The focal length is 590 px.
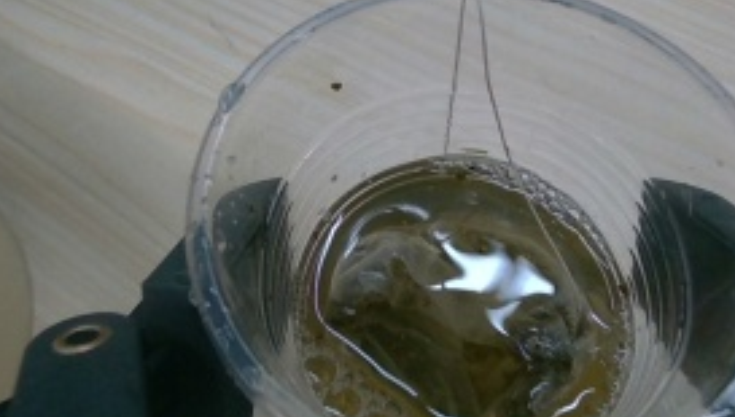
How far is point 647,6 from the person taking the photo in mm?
219

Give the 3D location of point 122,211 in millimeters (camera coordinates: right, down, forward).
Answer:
(-72, 1, 179)

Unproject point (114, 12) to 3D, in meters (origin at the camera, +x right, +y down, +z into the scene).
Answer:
(-0.095, -0.074, 0.223)

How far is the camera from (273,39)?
0.214 m

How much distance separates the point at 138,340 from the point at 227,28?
0.568 ft

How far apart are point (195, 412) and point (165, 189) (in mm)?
118

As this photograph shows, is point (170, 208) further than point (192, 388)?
Yes

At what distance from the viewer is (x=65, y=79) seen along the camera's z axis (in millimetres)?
206

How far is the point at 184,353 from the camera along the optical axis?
0.239ft

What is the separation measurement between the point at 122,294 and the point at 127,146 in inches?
2.00

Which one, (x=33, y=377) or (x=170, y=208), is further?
(x=170, y=208)

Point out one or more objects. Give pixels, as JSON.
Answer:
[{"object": "soggy tea bag", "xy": [448, 299]}, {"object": "clear plastic cup", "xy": [488, 246]}]

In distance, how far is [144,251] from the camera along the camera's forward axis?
172mm

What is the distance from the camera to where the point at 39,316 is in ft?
0.537

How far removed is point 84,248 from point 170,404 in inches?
4.48

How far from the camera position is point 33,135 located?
0.195 m

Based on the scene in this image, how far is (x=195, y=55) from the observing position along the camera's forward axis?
211 millimetres

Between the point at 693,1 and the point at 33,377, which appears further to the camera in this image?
the point at 693,1
